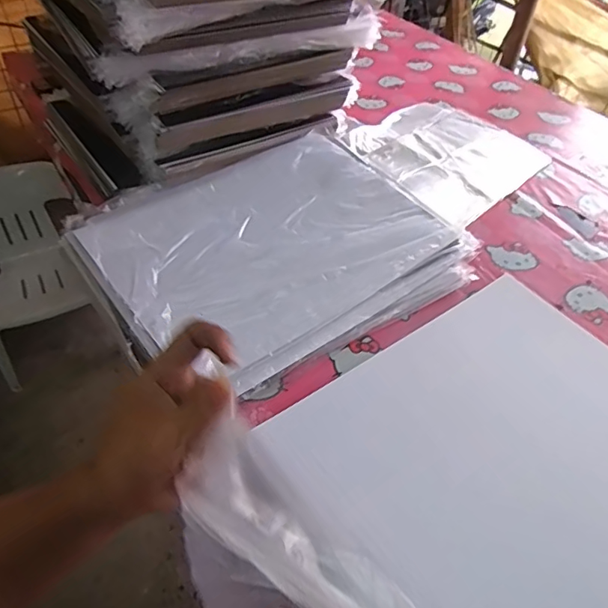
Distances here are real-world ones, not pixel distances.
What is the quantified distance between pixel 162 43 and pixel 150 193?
0.241 metres

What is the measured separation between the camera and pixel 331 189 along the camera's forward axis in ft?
2.989

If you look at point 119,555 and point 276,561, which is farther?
point 119,555

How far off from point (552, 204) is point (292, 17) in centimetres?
60.2

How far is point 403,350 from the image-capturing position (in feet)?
2.297

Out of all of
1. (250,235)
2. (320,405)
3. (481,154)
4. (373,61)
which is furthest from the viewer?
(373,61)

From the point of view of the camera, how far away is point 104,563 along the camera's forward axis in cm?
128.5

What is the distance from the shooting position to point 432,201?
37.41 inches

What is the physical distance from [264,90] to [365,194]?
25.8 cm

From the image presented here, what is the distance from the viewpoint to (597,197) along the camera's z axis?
1035 mm

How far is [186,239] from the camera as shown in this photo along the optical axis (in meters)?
0.819

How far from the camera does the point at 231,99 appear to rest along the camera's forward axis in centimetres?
88.0

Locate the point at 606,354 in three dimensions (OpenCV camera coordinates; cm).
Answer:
(42.9, 7.2, 71.7)

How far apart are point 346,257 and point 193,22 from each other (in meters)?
0.409

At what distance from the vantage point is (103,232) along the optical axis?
816 millimetres

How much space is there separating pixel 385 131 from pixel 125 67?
0.578m

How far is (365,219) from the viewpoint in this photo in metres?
0.860

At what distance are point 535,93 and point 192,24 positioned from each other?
100.2cm

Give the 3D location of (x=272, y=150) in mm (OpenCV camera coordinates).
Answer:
(-59, -294, 967)

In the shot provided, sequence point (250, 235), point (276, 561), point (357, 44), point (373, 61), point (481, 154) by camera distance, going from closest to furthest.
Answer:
point (276, 561) < point (250, 235) < point (357, 44) < point (481, 154) < point (373, 61)

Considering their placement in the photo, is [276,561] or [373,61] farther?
[373,61]

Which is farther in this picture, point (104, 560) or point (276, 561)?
point (104, 560)

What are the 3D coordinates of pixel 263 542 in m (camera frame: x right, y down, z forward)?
(-0.022, 0.129, 0.273)
